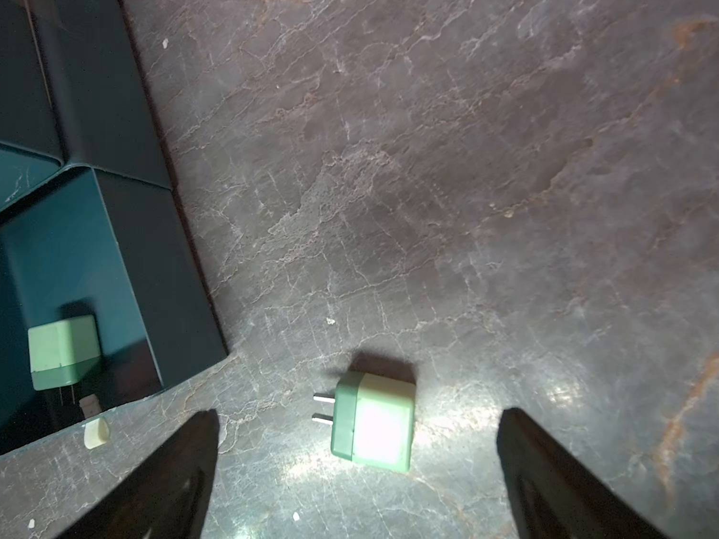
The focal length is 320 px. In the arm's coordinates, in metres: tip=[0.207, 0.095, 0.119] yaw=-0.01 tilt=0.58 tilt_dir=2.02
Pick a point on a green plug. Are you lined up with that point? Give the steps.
Green plug: at (373, 401)
Where the gripper would land: (404, 344)
Offset right in the picture ≈ -0.014 m
Offset up in the picture ≈ -0.025 m
Picture right, in the arm's axes = (cos(yaw), sin(yaw)) = (cos(-0.01), sin(-0.01)) = (1.000, -0.010)
Picture up, in the arm's axes = (-sin(yaw), cos(yaw)) = (0.010, 1.000)
Move = offset right · picture right + offset up · picture up = -0.014 · (1.000, -0.010) + (-0.025) · (0.010, 1.000) = (-0.014, -0.025) m
Goal = tip + move = (0.207, 0.095) + (-0.014, -0.025) = (0.193, 0.070) m
Length of the move = √((-0.014)² + (-0.025)²) = 0.029 m
Lined up (within 0.02 m)? 0.029 ≥ 0.02, so no
